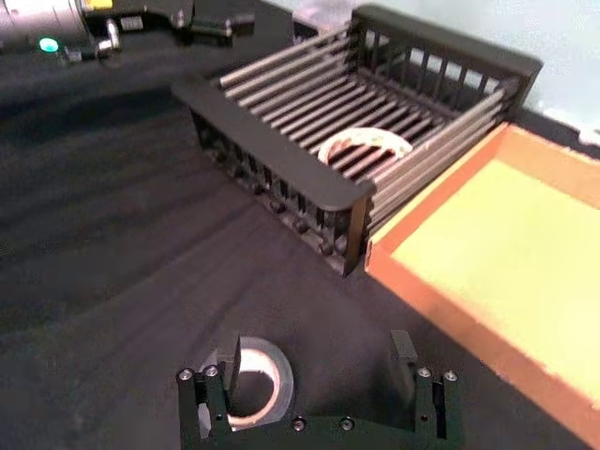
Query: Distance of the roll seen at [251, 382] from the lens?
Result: 23.9 centimeters
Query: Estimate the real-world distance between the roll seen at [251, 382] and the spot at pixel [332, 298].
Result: 8.3 centimeters
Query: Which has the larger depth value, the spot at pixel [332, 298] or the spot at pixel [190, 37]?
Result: the spot at pixel [190, 37]
